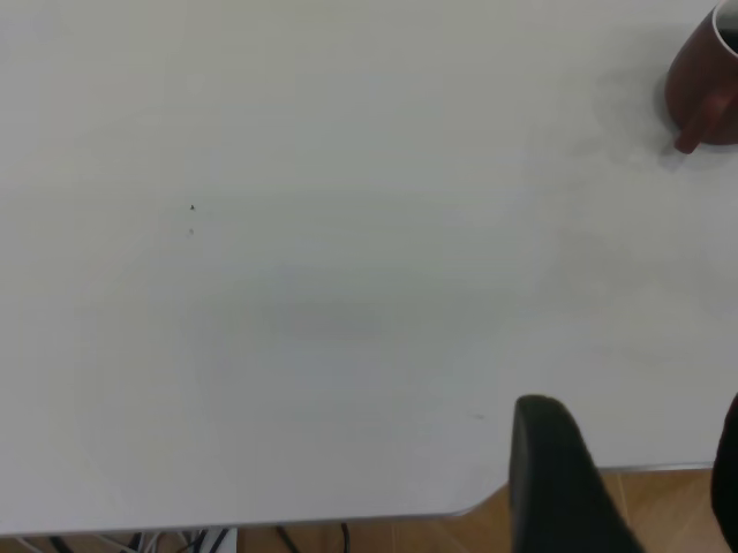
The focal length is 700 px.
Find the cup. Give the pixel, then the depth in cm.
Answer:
(703, 86), 53.8 cm

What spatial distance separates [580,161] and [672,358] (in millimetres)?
172

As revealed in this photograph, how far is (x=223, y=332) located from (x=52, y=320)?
0.395 ft

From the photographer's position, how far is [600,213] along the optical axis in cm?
55.0

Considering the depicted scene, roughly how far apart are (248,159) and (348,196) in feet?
0.285

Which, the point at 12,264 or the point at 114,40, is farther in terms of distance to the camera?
the point at 114,40

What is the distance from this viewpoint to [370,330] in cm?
50.6

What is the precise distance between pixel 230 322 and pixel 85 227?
0.447ft

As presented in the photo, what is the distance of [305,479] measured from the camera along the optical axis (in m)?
0.463

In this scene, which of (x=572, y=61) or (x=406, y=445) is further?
(x=572, y=61)

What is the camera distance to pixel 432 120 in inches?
22.99

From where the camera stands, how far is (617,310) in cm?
51.7

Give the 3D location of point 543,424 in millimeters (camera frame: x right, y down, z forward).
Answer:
(26, 22, 111)

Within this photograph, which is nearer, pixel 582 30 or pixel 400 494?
pixel 400 494

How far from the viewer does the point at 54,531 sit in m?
0.449

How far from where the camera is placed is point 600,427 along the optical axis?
0.481 meters

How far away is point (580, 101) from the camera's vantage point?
1.953ft

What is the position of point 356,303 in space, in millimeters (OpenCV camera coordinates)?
(-15, 14, 514)
